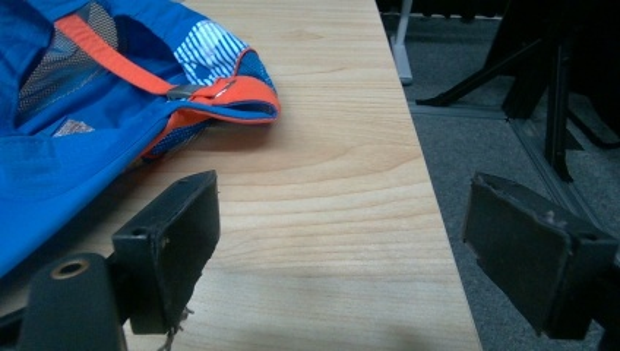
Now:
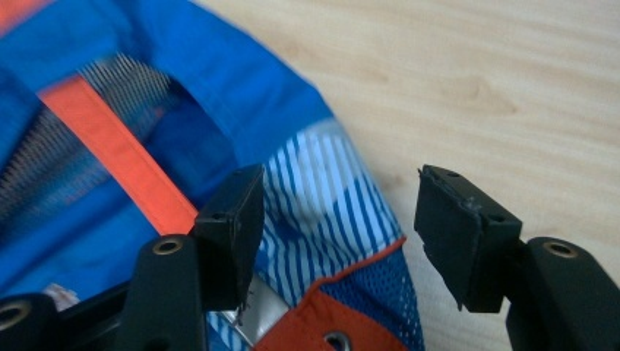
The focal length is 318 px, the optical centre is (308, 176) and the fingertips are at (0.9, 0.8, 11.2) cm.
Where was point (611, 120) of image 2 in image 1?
[368, 34]
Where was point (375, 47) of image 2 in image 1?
[242, 27]
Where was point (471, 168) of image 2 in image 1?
[301, 57]
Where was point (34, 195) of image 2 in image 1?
[44, 96]
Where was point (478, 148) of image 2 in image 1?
[304, 50]
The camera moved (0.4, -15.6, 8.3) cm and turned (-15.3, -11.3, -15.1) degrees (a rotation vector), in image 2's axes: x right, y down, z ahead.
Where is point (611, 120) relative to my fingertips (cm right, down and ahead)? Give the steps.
In image 1: (368, 34)
Lens distortion: small
With the camera's turn undone = (368, 34) rotated by (15.3, 11.3, 15.1) degrees = (512, -64)
Shift in y = -64 − 120 = -184 px
Pixels from centre = -64 − 176 = -240 px
Depth = (focal length × move down − pixels from centre × move ahead) ÷ shift = (318 × (-15.6) − (-240) × 8.3) ÷ (-184) = (-4960.8 − (-1992)) ÷ (-184) = -2968.8 ÷ (-184) = 16.1 cm
Right of the camera ≈ 15.5 cm
Down from the camera ≈ -2.8 cm
Offset = (right, down, depth) − fingertips = (15.5, -2.8, 16.1) − (0.9, 0.8, 11.2) = (14.6, -3.6, 4.9) cm
Between the fingers? no
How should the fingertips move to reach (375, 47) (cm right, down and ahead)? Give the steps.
In image 1: (242, 27)
Lens distortion: small
With the camera's turn undone = (242, 27) rotated by (15.3, 11.3, 15.1) degrees = (360, -98)
Shift in y = -98 − 47 = -145 px
Pixels from centre = -98 − 176 = -274 px
Depth = (focal length × move down − pixels from centre × move ahead) ÷ shift = (318 × (-15.6) − (-274) × 8.3) ÷ (-145) = (-4960.8 − (-2274.2)) ÷ (-145) = -2686.6 ÷ (-145) = 18.5 cm
Right of the camera = (x − centre x) × depth ÷ focal length = (375 − 308) × 18.5 ÷ 318 = 3.9 cm
Down from the camera = (y − centre y) × depth ÷ focal length = (47 − 176) × 18.5 ÷ 318 = -7.5 cm
Offset = (right, down, depth) − fingertips = (3.9, -7.5, 18.5) − (0.9, 0.8, 11.2) = (3.0, -8.3, 7.3) cm
Between the fingers? no
